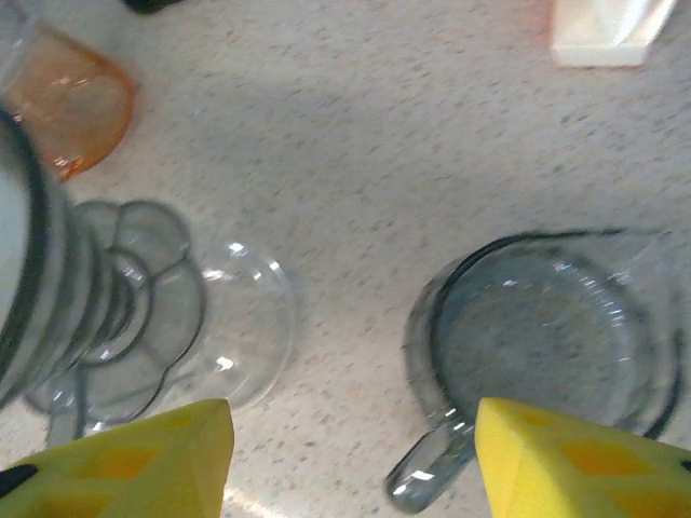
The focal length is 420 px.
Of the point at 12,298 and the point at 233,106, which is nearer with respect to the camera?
the point at 12,298

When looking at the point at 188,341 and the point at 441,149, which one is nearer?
the point at 188,341

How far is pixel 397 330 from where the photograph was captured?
0.241 meters

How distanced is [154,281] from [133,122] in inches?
8.50

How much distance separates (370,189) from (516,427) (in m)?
0.207

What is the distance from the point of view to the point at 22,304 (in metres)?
0.092

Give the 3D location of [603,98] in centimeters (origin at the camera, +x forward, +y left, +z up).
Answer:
(24.3, -14.9, 9.6)

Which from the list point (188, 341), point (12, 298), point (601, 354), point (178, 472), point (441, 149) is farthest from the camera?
point (441, 149)

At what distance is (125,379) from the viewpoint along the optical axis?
0.167 m

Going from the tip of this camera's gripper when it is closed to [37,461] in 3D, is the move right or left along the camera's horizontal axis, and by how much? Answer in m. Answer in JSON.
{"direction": "left", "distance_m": 0.050}

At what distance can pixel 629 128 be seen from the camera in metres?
0.235

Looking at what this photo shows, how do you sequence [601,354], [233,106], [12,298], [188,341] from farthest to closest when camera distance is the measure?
[233,106], [601,354], [188,341], [12,298]

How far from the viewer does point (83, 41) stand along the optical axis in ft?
1.201

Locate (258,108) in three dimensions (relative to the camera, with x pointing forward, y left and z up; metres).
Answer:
(0.302, 0.063, 0.111)

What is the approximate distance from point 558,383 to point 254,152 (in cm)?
23.5

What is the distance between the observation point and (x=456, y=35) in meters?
0.277

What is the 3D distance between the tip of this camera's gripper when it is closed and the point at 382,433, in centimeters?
15.0

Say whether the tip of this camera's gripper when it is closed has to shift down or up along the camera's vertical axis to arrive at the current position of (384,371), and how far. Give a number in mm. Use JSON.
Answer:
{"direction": "down", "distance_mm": 26}

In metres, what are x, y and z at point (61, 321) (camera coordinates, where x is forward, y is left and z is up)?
(0.101, 0.069, -0.014)

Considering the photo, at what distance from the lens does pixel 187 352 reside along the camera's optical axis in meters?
0.166

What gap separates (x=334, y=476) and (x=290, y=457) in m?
0.027

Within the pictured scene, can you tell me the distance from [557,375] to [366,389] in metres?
0.101

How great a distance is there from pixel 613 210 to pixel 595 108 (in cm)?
6.3

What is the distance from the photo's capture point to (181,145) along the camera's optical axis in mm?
311

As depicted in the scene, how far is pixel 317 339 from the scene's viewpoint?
251 mm

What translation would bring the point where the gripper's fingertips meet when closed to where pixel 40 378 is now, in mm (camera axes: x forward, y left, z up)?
(12, 78, 6)

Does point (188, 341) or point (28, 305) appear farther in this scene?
point (188, 341)
